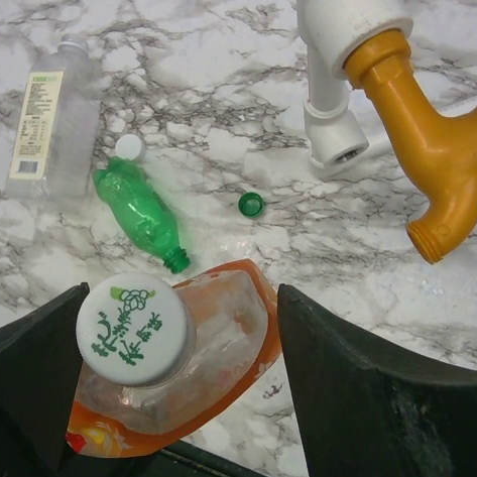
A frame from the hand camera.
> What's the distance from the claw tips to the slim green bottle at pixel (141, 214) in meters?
0.321 m.
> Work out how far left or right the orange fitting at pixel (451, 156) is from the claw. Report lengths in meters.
Right by 0.107 m.
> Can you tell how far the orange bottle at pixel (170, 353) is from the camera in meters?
0.101 m.
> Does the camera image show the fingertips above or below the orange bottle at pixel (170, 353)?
Above.
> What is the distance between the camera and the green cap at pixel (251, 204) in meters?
0.472 m.
